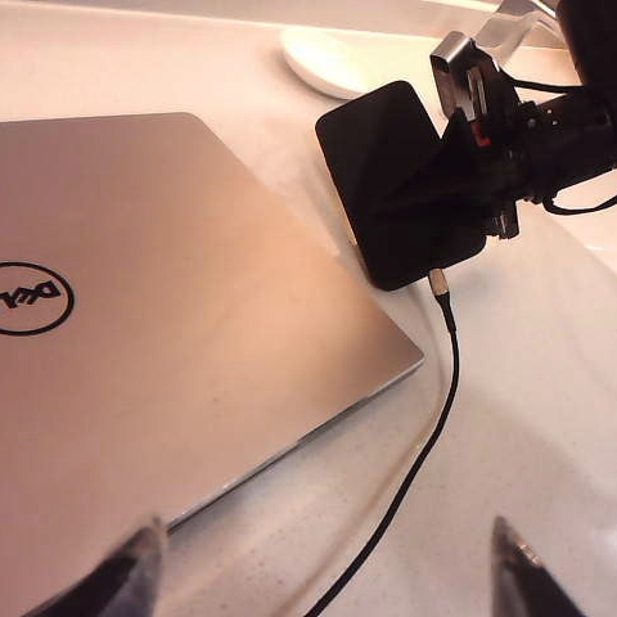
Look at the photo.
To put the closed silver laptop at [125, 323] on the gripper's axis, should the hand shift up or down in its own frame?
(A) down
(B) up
(A)
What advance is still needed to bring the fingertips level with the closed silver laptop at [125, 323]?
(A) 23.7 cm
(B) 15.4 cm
(B)
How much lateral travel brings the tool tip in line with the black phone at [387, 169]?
right by 1.2 cm
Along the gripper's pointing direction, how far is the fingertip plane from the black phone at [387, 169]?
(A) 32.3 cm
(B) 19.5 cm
(A)
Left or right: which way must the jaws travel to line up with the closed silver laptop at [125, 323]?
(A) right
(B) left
(B)
